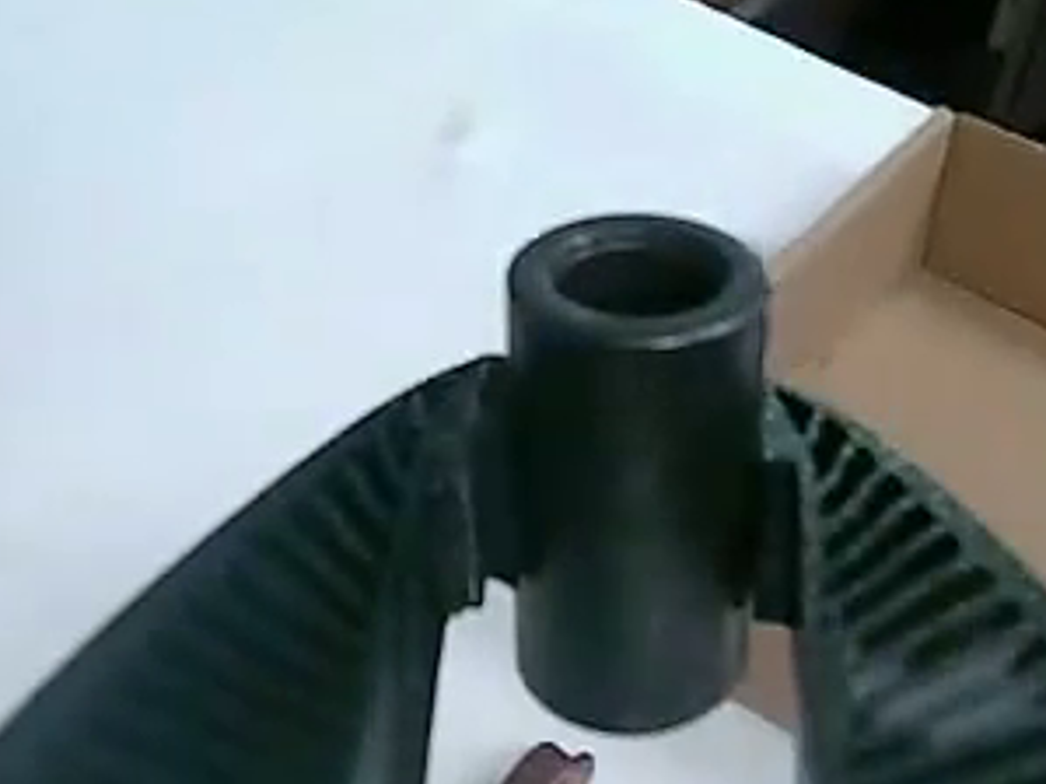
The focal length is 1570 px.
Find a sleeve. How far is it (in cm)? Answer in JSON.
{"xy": [634, 397], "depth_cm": 12.0}
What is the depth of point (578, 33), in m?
0.510
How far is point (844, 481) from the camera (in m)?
0.121
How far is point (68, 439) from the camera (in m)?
0.342
